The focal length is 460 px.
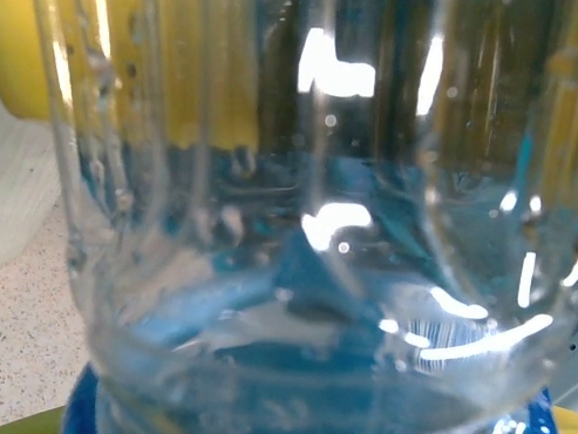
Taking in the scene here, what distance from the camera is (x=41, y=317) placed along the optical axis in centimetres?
45.3

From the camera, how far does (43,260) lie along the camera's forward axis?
0.515 metres

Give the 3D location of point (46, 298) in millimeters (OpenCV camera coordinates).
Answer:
(-253, 85, 475)

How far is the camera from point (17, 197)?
42.9 centimetres

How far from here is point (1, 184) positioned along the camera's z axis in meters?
0.405

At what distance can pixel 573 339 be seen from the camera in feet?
1.163

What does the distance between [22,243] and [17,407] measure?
178 mm

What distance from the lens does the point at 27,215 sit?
0.456 meters

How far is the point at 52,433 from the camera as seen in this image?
0.235 feet

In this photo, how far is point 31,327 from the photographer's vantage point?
1.431ft

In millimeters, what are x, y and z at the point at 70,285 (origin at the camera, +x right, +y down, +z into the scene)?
(-242, 77, 508)

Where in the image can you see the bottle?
(313, 256)
